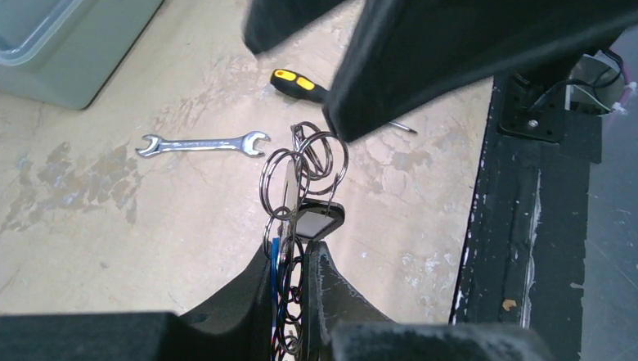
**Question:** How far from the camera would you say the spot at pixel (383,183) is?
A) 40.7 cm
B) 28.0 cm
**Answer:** A

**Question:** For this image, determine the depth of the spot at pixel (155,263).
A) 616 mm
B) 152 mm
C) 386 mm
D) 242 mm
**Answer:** C

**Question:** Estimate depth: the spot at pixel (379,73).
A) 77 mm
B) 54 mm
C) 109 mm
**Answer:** A

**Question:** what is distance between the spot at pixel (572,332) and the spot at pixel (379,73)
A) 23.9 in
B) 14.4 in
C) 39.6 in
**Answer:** B

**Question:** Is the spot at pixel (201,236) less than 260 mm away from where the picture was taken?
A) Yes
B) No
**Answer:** B

